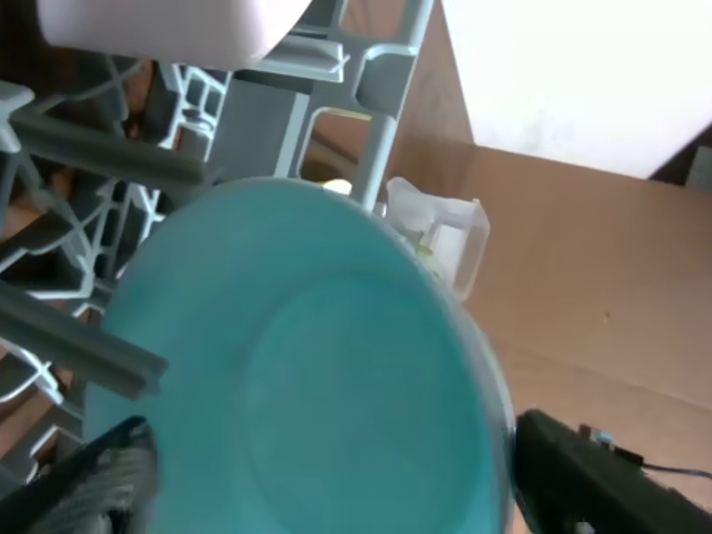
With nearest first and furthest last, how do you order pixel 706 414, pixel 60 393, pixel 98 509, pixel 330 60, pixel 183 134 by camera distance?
pixel 98 509, pixel 330 60, pixel 60 393, pixel 183 134, pixel 706 414

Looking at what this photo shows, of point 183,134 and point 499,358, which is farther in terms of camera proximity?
point 499,358

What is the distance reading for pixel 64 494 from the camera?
6.2cm

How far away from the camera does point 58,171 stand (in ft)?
0.540

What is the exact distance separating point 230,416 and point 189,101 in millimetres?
146

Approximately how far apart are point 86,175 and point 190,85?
0.214 feet

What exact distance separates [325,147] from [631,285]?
86.1cm

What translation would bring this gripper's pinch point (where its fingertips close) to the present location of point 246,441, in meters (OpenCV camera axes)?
(-0.024, 0.016, 0.040)

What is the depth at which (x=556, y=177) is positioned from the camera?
1.063 meters

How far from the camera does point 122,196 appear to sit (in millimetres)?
190

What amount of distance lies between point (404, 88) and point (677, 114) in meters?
0.675

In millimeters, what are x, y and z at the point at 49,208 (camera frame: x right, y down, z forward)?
(-106, -20, 159)

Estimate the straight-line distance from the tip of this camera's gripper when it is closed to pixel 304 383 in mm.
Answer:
39

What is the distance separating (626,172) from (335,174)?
2.762ft

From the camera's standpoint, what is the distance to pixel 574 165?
105.5cm

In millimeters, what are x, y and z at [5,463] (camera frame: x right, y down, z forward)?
(-136, 76, 177)

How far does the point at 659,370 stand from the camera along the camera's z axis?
0.981m

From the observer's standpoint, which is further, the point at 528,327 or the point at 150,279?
the point at 528,327

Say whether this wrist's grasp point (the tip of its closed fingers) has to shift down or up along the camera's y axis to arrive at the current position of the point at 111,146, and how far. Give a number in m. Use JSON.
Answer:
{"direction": "up", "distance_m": 0.065}

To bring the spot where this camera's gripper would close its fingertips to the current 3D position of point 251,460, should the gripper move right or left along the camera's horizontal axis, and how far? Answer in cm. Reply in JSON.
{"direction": "left", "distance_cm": 2.3}

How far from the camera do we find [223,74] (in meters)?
0.224

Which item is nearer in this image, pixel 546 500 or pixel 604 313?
pixel 546 500

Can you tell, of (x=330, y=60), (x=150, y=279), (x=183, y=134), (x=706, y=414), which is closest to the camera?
(x=150, y=279)

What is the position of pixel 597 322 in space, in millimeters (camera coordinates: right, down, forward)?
(496, 115, 1022)

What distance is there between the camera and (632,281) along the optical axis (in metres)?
1.005

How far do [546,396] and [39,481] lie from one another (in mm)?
1102

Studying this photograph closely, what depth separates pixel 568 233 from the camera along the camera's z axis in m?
1.048
